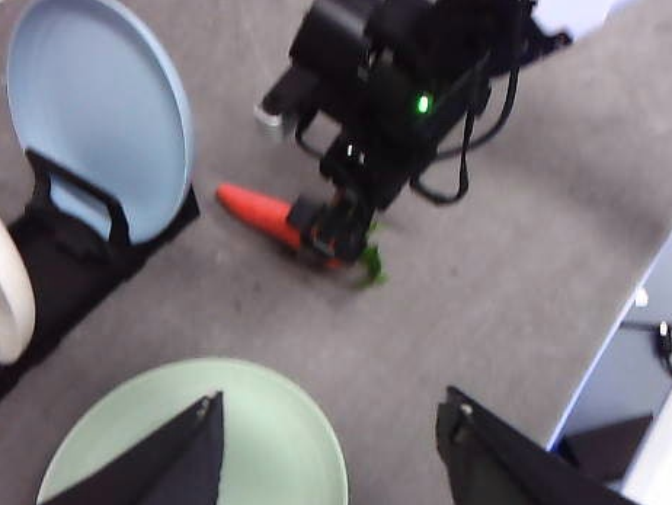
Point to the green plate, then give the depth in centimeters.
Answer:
(281,480), 44.7 centimeters

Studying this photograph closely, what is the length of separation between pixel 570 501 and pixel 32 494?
45.5cm

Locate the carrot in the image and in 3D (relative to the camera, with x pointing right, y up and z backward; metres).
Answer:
[253, 208], at (-0.072, 0.038, -0.578)

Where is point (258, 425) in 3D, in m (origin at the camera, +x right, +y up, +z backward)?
(-0.056, -0.125, -0.471)

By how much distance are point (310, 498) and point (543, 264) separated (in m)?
0.276

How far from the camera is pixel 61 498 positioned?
8.8cm

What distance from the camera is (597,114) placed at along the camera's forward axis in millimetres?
670

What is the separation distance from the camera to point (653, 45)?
28.89 inches

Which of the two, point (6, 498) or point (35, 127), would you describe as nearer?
point (6, 498)

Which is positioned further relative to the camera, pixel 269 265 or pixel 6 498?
pixel 269 265

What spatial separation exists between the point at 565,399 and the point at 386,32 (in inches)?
11.45

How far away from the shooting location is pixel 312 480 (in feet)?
1.451

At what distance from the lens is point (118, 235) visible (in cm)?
53.6

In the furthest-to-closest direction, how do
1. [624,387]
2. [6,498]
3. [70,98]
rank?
[624,387] → [70,98] → [6,498]

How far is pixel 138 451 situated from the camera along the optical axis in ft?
0.333

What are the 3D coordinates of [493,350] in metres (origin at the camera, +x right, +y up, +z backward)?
(0.123, -0.076, -0.511)

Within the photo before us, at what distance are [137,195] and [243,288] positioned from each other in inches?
4.52

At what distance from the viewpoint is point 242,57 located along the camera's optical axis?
0.735 metres

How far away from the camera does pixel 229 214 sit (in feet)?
1.968
